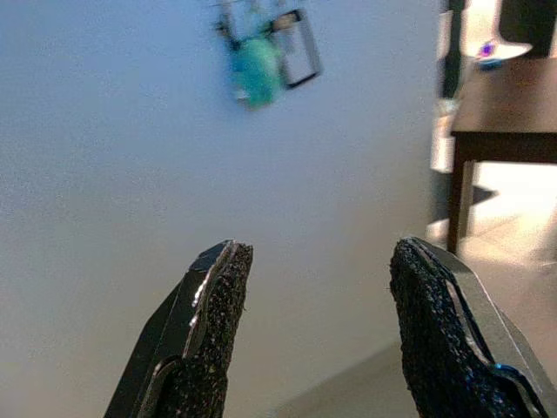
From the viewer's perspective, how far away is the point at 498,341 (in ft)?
0.220

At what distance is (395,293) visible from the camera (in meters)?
0.109

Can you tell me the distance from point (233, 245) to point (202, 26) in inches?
15.56

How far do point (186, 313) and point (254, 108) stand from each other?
1.475ft

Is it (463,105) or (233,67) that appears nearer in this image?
(233,67)

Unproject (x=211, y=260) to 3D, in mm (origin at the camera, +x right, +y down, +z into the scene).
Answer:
(-19, 14, 95)

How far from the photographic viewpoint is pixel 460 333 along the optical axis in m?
0.070

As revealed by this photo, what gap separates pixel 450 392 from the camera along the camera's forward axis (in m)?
0.068

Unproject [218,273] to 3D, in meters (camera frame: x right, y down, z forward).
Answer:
(-0.016, 0.016, 0.090)

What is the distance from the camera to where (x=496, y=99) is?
0.801 m

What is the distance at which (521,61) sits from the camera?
902 mm

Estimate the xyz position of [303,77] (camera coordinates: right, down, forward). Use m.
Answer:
(0.031, -0.190, 0.510)

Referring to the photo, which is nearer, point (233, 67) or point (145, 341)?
point (145, 341)

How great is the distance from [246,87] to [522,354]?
0.454 m

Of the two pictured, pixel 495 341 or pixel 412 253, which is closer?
pixel 495 341

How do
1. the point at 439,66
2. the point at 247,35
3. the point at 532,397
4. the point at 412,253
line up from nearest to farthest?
the point at 532,397, the point at 412,253, the point at 247,35, the point at 439,66

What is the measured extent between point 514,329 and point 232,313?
6.2 cm

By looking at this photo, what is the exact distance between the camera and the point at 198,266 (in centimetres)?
9.2

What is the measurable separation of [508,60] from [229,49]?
843mm

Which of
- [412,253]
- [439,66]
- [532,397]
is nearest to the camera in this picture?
[532,397]

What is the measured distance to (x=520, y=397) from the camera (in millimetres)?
61

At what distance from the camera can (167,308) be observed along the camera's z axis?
0.261 ft

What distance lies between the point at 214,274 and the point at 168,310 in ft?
0.047
